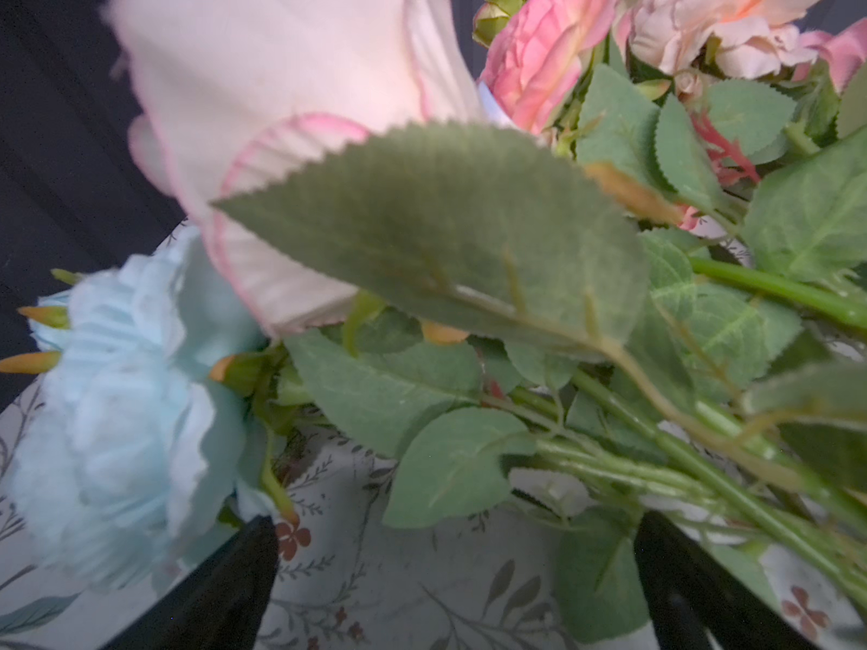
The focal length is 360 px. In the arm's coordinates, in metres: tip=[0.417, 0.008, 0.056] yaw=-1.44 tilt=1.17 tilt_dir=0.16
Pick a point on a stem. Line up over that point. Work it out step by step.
Stem: at (862, 317)
Where the gripper would land: (460, 567)
Error right in the image ≈ 0.109 m
Error up in the image ≈ 0.041 m
Image right, in the arm's axes = (cos(yaw), sin(yaw)) = (cos(-1.44), sin(-1.44)) = (0.130, -0.991)
Image up, in the arm's axes = (-sin(yaw), cos(yaw)) = (0.991, 0.130)
Move = error right × image right + error up × image up = 0.109 × (0.130, -0.991) + 0.041 × (0.991, 0.130) = (0.055, -0.103) m
New position = tip + move = (0.417, 0.008) + (0.055, -0.103) = (0.472, -0.095) m
Distance to move = √(0.055² + (-0.103)²) = 0.117 m
Already lined up (within 0.02 m)? 0.117 ≥ 0.02, so no
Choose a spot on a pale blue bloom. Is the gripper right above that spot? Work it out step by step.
Pale blue bloom: at (132, 452)
Where the gripper would land: (460, 567)
Error right in the image ≈ -0.065 m
Error up in the image ≈ 0.009 m
Image right, in the arm's axes = (cos(yaw), sin(yaw)) = (cos(-1.44), sin(-1.44)) = (0.130, -0.991)
Image up, in the arm's axes = (-sin(yaw), cos(yaw)) = (0.991, 0.130)
Move = error right × image right + error up × image up = -0.065 × (0.130, -0.991) + 0.009 × (0.991, 0.130) = (0.000, 0.066) m
New position = tip + move = (0.417, 0.008) + (0.000, 0.066) = (0.417, 0.074) m
Distance to move = √(0.000² + 0.066²) = 0.066 m
Lined up (within 0.02 m)? 0.066 ≥ 0.02, so no
